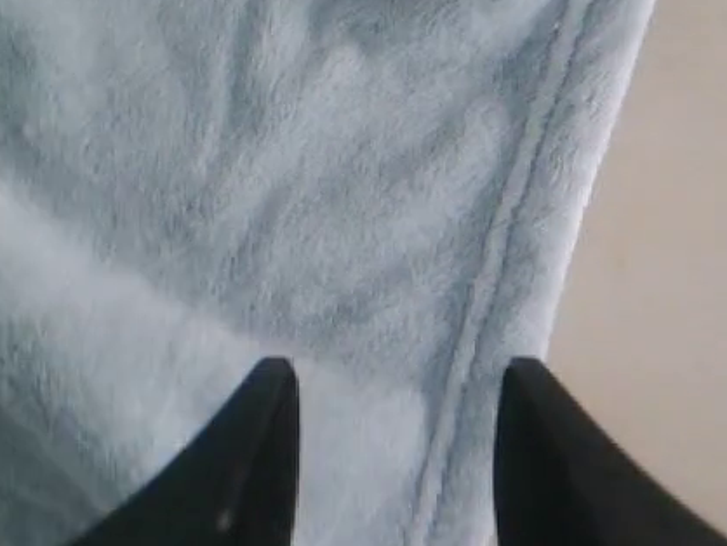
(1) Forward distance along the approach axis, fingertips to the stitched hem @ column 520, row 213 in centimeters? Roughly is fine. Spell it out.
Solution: Twelve centimetres.
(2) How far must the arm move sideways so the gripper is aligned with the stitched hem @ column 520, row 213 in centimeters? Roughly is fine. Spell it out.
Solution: Right by three centimetres.
